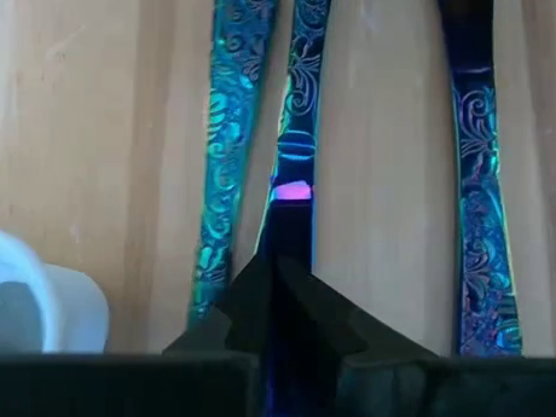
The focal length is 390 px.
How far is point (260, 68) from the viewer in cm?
11.2

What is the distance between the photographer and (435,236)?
11.0 centimetres

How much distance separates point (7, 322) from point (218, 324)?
76 mm

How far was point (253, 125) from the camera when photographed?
11.1 centimetres

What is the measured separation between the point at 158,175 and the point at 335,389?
0.077 meters

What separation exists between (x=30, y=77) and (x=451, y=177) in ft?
0.421

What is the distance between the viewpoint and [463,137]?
0.110 meters

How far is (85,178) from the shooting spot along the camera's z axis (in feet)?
0.367

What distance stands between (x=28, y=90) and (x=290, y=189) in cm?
8.8

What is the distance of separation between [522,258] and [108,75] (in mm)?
128

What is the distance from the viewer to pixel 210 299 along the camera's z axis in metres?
0.105

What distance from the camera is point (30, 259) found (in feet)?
0.223

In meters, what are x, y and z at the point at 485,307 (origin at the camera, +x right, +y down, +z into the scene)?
(0.052, 0.025, 0.104)

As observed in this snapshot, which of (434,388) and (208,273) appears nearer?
(434,388)

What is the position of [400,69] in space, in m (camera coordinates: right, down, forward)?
(0.034, -0.040, 0.116)

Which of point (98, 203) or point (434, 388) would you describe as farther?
point (98, 203)

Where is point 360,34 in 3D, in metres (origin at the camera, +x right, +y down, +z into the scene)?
(0.024, -0.051, 0.118)

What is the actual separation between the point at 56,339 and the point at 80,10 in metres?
0.104

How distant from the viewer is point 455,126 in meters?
0.112

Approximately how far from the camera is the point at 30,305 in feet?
0.338
